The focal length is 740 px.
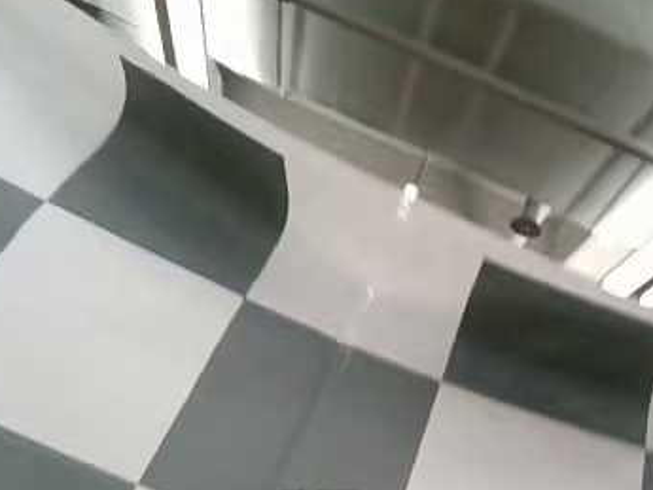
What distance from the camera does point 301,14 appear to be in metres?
2.639

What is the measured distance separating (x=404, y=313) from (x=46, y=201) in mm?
251

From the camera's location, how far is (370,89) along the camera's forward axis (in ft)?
9.193

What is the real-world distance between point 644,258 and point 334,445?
225.6cm

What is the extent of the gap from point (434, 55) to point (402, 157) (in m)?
0.599

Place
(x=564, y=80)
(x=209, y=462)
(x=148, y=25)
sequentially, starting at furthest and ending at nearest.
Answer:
1. (x=148, y=25)
2. (x=564, y=80)
3. (x=209, y=462)

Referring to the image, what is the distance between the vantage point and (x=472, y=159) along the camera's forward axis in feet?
9.409

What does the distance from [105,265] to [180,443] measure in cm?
13.0

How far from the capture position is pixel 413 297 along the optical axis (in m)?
0.515

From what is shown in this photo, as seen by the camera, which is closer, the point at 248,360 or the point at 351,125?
the point at 248,360

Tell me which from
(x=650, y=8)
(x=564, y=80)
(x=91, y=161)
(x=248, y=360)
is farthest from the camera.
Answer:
(x=564, y=80)

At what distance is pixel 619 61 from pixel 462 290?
77.57 inches

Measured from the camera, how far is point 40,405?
45.1cm

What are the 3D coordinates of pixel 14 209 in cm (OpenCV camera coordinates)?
(-20.2, -2.2, 50.5)

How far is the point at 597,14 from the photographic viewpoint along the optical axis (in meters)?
2.141

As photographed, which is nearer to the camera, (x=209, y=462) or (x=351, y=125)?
(x=209, y=462)

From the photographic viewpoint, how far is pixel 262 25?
2760 mm

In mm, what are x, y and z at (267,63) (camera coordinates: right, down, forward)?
(-215, -689, 2925)

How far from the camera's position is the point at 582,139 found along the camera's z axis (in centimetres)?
251.5

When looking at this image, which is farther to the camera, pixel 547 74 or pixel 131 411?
pixel 547 74

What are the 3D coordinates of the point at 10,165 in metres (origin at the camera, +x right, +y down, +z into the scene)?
(-0.209, -0.052, 0.520)

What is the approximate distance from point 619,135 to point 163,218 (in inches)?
88.00

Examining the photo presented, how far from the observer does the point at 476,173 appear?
2.926m
